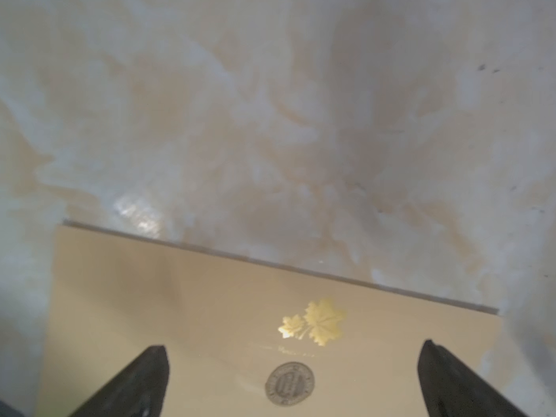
What does the round seal at (289, 383) measure across? No need to be exact. Spell it out.
Answer: Twenty-six millimetres
How far is the gold maple leaf at (313, 320) from where the picture was taken? No need to be exact. Spell it out.
Answer: One hundred thirty-one millimetres
